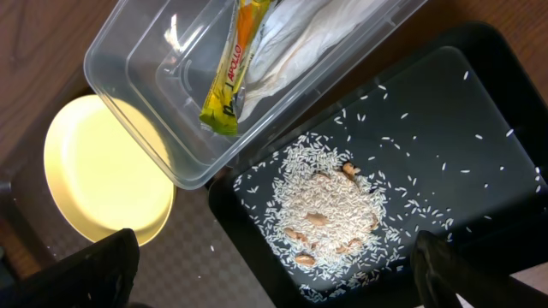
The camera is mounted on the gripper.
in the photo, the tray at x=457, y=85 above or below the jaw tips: above
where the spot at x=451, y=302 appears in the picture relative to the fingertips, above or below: below
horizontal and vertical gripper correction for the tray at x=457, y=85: right by 15.5 cm, up by 2.6 cm
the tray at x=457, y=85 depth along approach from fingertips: 16.3 cm
